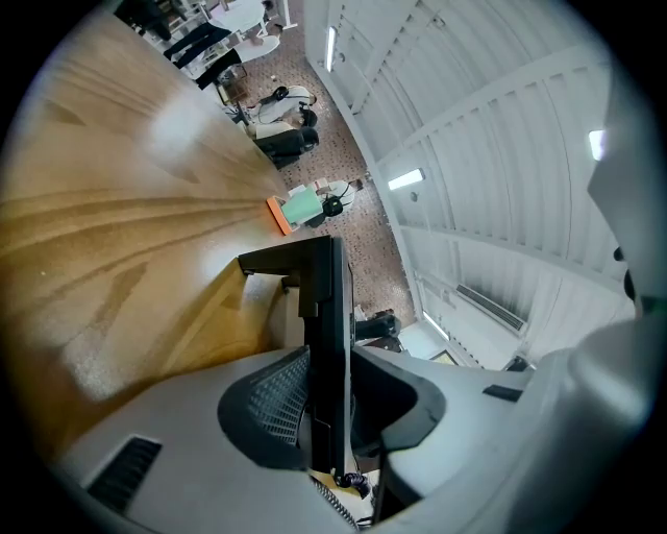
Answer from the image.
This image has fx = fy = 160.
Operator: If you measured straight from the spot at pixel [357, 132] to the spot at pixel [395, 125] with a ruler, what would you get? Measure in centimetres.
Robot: Straight line: 151.0 centimetres.
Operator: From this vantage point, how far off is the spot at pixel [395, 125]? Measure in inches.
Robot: 90.3 inches, roughly.
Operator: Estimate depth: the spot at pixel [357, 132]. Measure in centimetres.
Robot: Around 343.2 centimetres.
